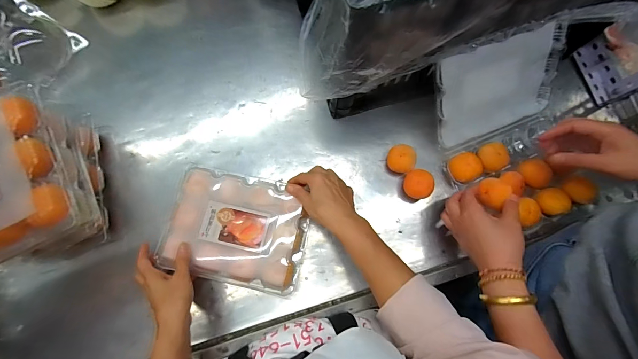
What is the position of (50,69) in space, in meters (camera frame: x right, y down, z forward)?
(-0.491, -0.202, 0.554)

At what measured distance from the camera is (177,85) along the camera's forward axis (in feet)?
1.847

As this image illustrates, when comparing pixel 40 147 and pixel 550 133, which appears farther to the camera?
pixel 550 133

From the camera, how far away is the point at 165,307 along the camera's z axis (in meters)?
0.382

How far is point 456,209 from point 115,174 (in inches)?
22.90

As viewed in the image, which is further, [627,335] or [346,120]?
[346,120]

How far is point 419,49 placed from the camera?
371mm

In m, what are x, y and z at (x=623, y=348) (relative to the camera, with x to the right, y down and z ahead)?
(0.308, 0.171, 0.307)

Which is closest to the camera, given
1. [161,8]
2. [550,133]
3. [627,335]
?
[627,335]

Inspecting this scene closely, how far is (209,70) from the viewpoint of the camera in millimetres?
572

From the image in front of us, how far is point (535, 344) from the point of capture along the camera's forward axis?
12.87 inches

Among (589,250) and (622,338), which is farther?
(589,250)

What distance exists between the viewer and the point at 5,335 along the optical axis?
0.488 meters

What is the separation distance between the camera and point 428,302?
0.333 metres

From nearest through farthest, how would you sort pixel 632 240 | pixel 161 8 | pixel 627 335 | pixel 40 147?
pixel 627 335 < pixel 632 240 < pixel 40 147 < pixel 161 8

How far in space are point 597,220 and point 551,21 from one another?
291 millimetres

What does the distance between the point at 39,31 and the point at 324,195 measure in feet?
1.918

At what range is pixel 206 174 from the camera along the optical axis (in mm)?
489

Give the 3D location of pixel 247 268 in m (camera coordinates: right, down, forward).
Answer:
(-0.107, 0.135, 0.456)

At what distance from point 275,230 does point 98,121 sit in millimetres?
382

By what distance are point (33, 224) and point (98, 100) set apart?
28.3 centimetres

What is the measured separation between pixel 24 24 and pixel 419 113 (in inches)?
27.98

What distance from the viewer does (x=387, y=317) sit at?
0.343 metres
